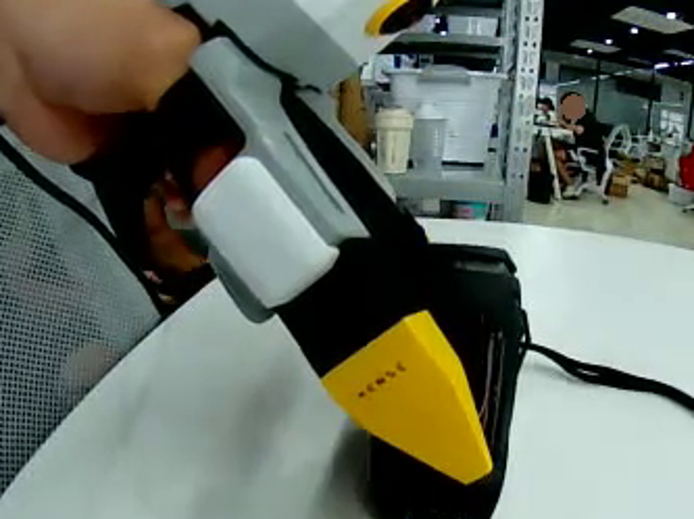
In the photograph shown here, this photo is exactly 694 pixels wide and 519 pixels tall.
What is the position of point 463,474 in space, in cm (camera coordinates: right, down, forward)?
(3.1, 5.9, 10.8)

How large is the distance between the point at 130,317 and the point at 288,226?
9.78 inches

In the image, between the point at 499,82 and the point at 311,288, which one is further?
the point at 499,82

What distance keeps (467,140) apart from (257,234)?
1.06 meters

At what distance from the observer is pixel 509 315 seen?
4.90 inches

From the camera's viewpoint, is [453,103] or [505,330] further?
[453,103]

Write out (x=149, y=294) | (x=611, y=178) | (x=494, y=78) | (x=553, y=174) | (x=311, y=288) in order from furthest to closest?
(x=611, y=178) > (x=553, y=174) > (x=494, y=78) > (x=149, y=294) > (x=311, y=288)

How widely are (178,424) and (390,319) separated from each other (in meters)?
0.15

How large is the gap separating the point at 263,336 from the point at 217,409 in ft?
0.23

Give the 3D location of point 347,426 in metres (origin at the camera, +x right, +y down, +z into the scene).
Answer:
(-0.001, 0.074, 0.187)

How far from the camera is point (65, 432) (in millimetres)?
194

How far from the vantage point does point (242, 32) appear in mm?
111

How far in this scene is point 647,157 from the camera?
4.71 m

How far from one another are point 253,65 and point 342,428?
5.90 inches

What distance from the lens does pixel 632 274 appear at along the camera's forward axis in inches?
13.54

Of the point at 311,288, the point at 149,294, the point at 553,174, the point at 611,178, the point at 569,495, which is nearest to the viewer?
the point at 311,288

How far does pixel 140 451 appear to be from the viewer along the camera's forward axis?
17.9cm

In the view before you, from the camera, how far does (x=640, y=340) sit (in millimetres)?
235

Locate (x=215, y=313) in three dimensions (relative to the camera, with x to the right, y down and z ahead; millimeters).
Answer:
(-95, 35, 308)

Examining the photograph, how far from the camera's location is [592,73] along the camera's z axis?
5.02 m

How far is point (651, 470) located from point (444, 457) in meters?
0.11

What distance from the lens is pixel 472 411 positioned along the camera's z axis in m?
0.11

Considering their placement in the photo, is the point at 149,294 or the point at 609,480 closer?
the point at 609,480
